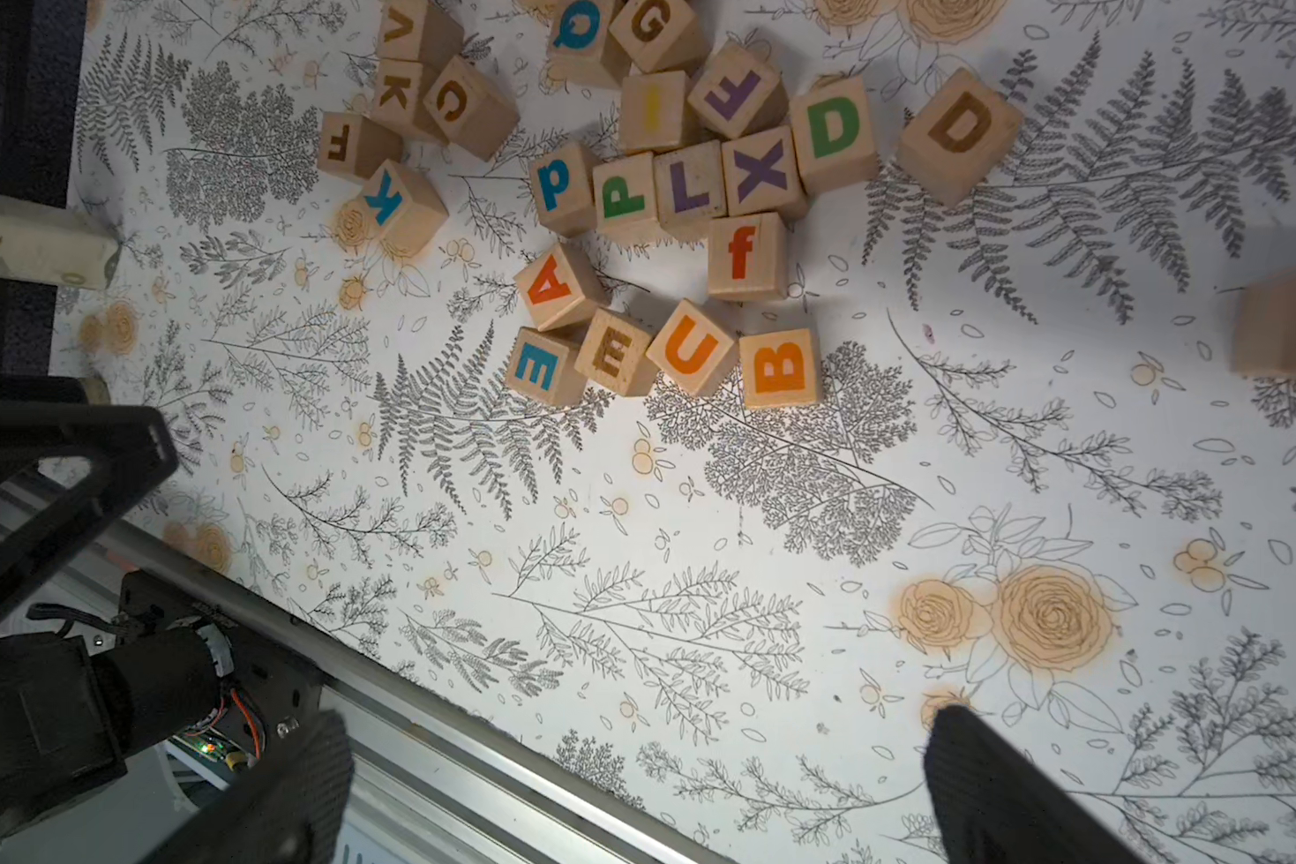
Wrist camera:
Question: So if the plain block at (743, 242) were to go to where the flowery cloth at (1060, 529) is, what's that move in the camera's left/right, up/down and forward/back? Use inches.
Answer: Right 4.8 inches / down 4.2 inches / back 0.6 inches.

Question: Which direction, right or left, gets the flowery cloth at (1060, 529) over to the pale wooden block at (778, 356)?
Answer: Left.

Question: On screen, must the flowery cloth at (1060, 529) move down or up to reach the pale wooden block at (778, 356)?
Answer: Up.

